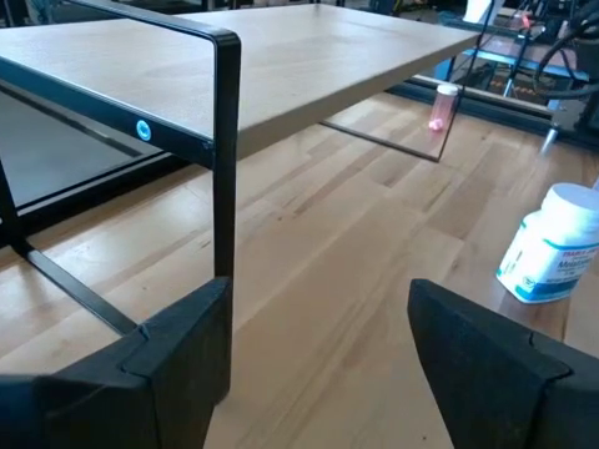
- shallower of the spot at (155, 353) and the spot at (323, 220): The spot at (155, 353).
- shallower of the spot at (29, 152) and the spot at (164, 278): The spot at (164, 278).
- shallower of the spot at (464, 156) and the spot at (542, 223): The spot at (542, 223).
